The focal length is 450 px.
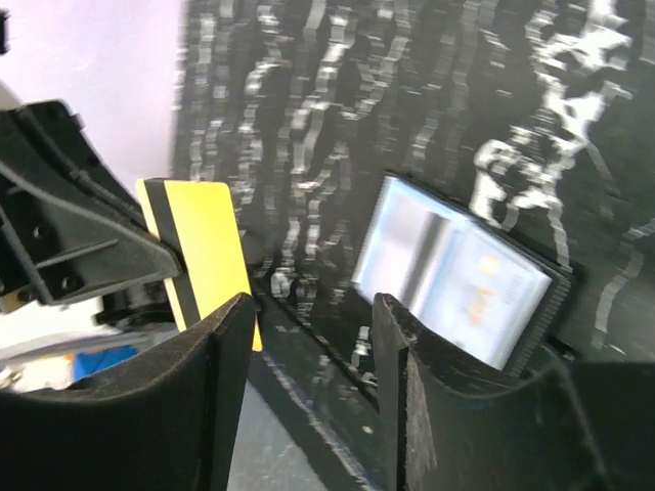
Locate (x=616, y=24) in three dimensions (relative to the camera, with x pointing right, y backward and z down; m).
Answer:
(0.142, -0.214, -0.109)

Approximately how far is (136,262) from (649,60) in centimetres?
26.3

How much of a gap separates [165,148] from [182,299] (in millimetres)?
618

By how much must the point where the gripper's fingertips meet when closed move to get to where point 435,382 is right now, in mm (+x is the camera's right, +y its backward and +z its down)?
(23, 78, 3)

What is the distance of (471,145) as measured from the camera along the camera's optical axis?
0.927 ft

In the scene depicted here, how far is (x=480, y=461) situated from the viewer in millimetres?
53

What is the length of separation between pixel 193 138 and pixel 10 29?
0.884 ft

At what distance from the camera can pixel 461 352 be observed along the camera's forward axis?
0.300 feet

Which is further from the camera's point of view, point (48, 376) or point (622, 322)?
point (48, 376)

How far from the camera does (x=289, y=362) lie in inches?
18.60

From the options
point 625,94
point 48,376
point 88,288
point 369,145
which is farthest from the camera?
point 48,376

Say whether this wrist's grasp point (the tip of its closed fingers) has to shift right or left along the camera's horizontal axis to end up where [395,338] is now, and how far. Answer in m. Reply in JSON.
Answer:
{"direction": "right", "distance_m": 0.021}

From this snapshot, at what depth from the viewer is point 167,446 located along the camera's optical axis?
0.070m

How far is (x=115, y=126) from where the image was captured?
719 mm

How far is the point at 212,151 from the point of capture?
59.8 cm

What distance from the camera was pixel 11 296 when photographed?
22.6 cm

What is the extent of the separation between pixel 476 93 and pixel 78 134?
234 millimetres

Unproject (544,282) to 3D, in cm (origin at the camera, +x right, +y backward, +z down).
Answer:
(11.6, -23.4, 2.0)

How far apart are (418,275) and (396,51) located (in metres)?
0.167

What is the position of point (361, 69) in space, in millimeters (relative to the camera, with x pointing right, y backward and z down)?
(28, -360, -143)

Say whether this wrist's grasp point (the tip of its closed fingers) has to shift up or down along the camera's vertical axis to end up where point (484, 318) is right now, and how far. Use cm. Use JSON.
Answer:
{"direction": "down", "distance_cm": 2.5}

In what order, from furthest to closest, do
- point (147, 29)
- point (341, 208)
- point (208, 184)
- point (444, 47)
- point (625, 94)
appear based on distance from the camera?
1. point (147, 29)
2. point (341, 208)
3. point (444, 47)
4. point (625, 94)
5. point (208, 184)

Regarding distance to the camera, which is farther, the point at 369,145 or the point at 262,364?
the point at 262,364

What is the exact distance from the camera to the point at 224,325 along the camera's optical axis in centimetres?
11.0

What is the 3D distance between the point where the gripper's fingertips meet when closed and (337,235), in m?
0.248

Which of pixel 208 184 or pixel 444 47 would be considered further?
pixel 444 47

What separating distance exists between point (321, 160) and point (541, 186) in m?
0.208
